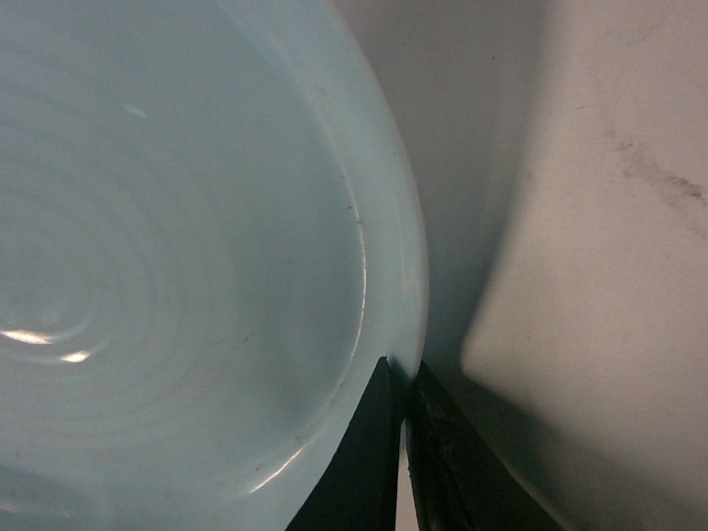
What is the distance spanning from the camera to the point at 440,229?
0.09 meters

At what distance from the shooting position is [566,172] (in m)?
0.08

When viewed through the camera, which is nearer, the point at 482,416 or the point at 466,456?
the point at 466,456

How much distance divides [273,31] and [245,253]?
0.140 feet

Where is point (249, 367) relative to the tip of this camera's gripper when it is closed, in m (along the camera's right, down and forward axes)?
(-0.036, -0.001, 0.003)

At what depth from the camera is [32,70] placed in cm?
8.7

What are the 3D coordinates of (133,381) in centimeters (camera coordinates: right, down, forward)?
(-5.7, 2.7, 11.0)

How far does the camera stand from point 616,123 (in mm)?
74

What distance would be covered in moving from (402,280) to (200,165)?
0.05 m

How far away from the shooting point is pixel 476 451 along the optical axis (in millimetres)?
70

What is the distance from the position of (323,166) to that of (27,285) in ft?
0.25

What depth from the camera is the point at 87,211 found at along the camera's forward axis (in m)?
0.09

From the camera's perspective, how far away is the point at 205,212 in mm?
92

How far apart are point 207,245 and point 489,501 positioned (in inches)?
2.80

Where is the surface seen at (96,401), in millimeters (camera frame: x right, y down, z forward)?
(-69, 33, 115)

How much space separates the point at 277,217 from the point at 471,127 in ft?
0.14

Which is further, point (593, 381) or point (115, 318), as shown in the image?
point (115, 318)

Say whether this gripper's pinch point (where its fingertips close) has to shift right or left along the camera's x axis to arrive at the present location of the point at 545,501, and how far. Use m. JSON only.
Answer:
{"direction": "right", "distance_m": 0.026}

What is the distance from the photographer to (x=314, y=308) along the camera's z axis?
97 mm

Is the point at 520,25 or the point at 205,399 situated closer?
the point at 520,25

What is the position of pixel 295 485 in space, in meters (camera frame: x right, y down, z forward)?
(-0.017, 0.053, 0.112)

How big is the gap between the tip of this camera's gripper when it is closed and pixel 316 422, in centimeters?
2.4

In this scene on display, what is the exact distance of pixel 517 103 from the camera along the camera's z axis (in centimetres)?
8.0

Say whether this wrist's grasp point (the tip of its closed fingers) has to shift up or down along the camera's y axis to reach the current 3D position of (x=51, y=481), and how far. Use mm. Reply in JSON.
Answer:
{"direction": "down", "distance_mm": 38}

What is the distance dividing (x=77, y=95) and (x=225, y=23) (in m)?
0.03
